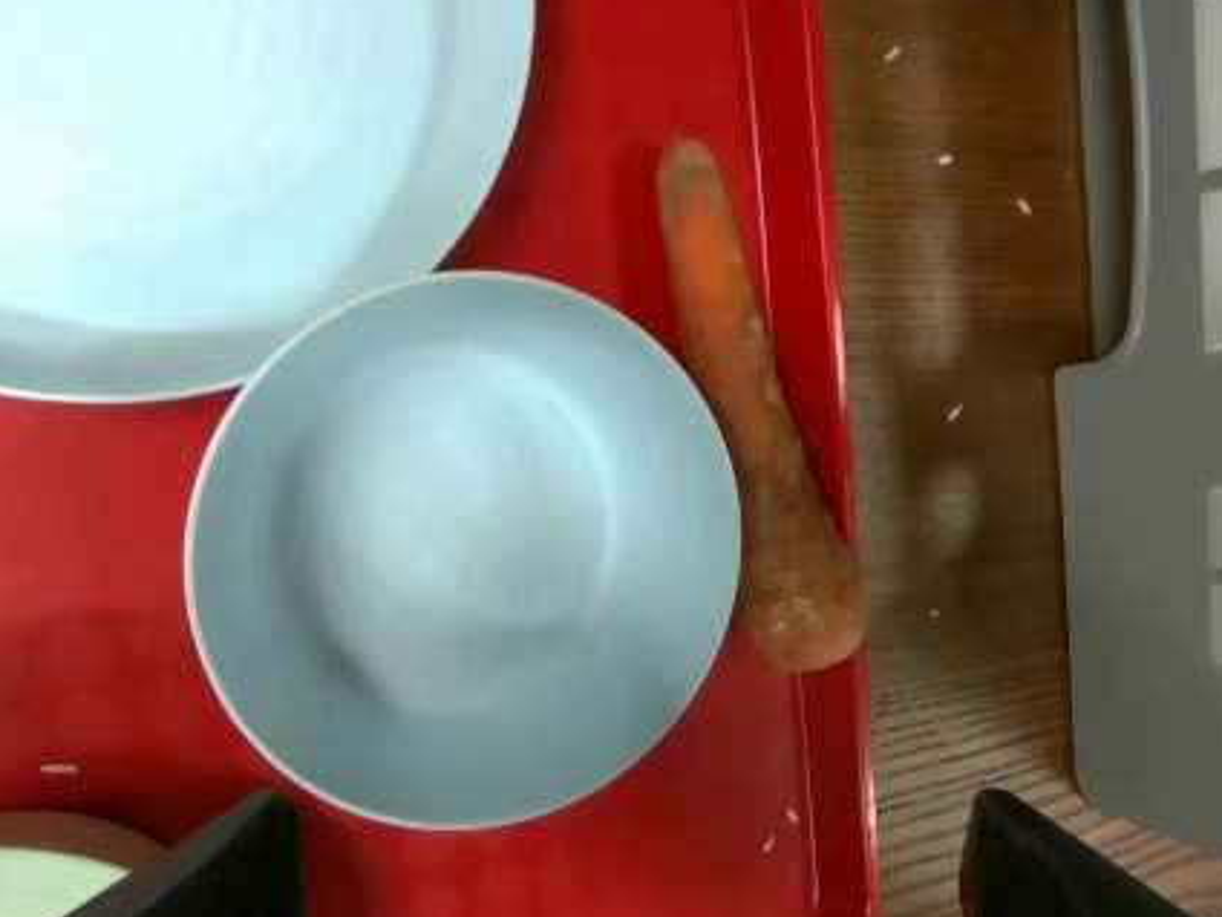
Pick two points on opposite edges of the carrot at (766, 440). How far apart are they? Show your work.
Actual span ~ 13.9 cm
Edges: (702, 146), (816, 667)
Span in the image = sqrt((816 - 702)**2 + (667 - 146)**2) = 533 px
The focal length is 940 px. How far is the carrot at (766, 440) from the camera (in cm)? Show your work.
Distance from the camera = focal length * actual span / span in the image = 940 * 13.9 / 533 = 24.5 cm
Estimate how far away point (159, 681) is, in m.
0.219
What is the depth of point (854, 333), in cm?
28.4
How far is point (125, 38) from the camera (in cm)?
20.1
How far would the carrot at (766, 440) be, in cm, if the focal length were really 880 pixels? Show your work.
Distance from the camera = focal length * actual span / span in the image = 880 * 13.9 / 533 = 22.9 cm
